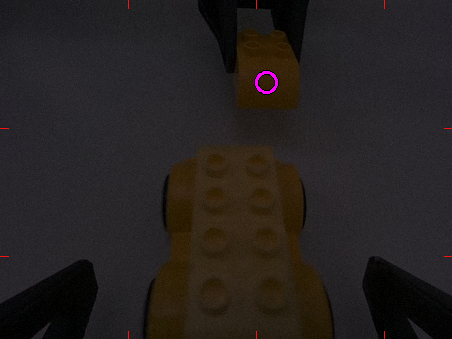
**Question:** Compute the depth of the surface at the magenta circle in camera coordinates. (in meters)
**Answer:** 0.142 metres from the camera.

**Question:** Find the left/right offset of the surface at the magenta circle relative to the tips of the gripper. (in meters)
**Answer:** 0.019 metres right or so.

